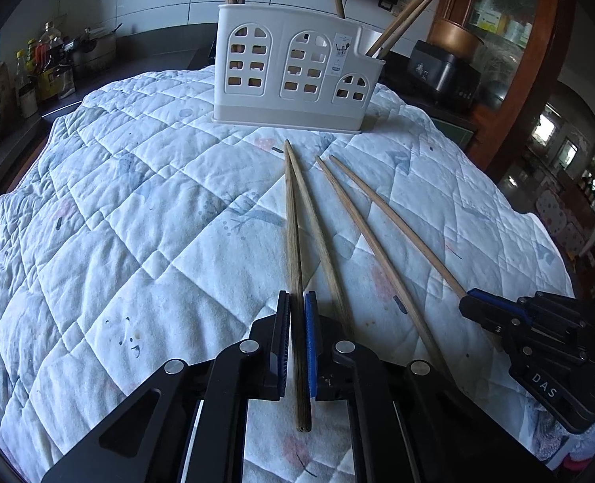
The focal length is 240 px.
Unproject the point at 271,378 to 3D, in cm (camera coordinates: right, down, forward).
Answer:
(-0.8, 4.5, 7.0)

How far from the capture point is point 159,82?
335 millimetres

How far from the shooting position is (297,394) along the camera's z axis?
0.329 ft

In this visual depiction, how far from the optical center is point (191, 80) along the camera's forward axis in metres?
0.347

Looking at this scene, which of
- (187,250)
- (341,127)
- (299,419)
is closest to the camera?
(299,419)

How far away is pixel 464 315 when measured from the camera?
14.4cm

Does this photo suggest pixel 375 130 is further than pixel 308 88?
Yes

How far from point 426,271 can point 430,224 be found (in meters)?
0.062

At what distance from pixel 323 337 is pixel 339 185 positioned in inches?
5.69

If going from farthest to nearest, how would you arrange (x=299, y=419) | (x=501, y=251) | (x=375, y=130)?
(x=375, y=130) > (x=501, y=251) > (x=299, y=419)

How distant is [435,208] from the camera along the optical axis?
0.224 metres

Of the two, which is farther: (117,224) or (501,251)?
(501,251)

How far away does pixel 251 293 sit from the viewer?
13.4 cm

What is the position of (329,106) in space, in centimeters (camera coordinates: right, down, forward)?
(3.7, -15.7, 25.3)

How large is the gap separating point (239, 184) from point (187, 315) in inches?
4.40

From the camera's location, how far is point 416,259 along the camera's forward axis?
0.173 metres

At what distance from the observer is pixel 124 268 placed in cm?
12.5

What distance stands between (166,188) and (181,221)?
0.040 m

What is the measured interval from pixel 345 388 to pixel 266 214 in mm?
130

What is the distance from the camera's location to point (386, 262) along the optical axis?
16.0cm

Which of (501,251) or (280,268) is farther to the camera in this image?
(501,251)

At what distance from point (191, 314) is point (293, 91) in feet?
0.777

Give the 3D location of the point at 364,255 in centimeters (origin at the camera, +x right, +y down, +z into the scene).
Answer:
(4.6, 1.0, 16.6)
